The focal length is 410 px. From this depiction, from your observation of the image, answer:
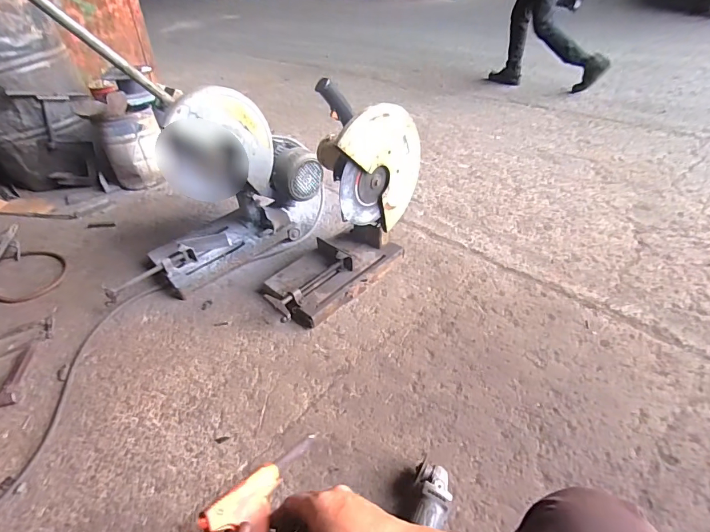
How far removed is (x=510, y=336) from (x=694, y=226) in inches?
37.51

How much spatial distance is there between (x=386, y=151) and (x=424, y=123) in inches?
61.10

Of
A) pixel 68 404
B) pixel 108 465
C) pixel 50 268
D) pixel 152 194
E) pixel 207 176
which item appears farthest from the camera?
pixel 152 194

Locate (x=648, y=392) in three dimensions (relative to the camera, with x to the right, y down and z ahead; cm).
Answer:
(70.9, 30.7, 101.1)

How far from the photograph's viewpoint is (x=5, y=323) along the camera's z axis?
1.355 m

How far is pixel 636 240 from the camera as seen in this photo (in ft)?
4.882

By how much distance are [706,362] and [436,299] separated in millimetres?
691

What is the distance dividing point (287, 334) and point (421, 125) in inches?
71.71

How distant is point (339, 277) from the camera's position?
1.354 metres

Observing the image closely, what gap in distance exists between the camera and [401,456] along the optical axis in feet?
3.086

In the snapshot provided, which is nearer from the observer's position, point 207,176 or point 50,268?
point 207,176

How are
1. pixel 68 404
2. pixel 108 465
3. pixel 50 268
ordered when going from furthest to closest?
pixel 50 268 > pixel 68 404 > pixel 108 465

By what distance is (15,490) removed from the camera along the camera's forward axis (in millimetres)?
927

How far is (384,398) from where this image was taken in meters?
1.060

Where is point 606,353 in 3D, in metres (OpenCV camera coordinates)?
(0.666, 0.232, 1.106)

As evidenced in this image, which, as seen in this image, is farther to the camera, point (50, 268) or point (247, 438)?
point (50, 268)

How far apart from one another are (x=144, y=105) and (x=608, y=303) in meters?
2.157

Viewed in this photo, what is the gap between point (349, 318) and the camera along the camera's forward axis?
127.3cm

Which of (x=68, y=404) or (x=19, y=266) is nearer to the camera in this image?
(x=68, y=404)

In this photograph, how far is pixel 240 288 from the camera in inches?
58.18

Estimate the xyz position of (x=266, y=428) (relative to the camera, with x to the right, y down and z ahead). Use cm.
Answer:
(-22.3, 40.8, 101.5)

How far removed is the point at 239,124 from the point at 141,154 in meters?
0.986

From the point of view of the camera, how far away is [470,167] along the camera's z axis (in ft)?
6.723
